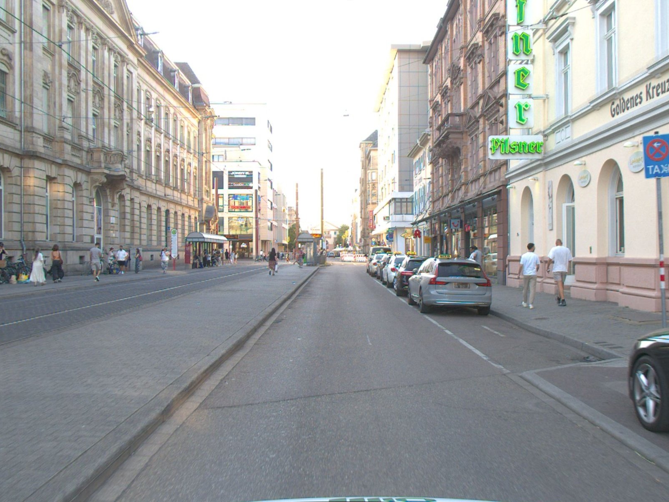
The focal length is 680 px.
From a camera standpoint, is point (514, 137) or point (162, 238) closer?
point (514, 137)

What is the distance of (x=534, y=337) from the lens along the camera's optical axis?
13.4m

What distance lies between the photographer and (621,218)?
742 inches

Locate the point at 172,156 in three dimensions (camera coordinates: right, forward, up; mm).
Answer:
(-16625, 69676, 9220)

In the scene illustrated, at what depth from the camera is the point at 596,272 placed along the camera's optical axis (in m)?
19.3

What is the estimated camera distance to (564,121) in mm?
21427

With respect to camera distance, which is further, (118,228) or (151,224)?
(151,224)

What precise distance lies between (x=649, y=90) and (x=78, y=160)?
116 feet

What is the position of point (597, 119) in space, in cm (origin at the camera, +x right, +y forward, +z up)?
(750, 1913, 359)

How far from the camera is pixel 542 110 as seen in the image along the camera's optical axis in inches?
945

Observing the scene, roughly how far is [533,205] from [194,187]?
59.1m

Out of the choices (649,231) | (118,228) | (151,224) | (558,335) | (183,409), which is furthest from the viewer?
(151,224)

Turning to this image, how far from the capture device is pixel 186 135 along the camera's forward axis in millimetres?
76258

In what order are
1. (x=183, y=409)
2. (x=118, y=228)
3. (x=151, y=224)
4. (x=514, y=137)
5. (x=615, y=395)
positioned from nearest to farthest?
(x=183, y=409) < (x=615, y=395) < (x=514, y=137) < (x=118, y=228) < (x=151, y=224)

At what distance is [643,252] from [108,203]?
1530 inches

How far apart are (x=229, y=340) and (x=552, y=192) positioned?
51.2ft

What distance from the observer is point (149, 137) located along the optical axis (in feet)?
200

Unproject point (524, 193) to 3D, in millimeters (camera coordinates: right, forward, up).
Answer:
(7474, 26483, 2143)

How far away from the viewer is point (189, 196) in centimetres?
7690

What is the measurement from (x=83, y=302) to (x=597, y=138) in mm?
15665

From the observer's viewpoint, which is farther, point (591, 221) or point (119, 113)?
point (119, 113)

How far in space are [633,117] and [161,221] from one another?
5433cm

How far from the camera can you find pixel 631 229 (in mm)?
17007
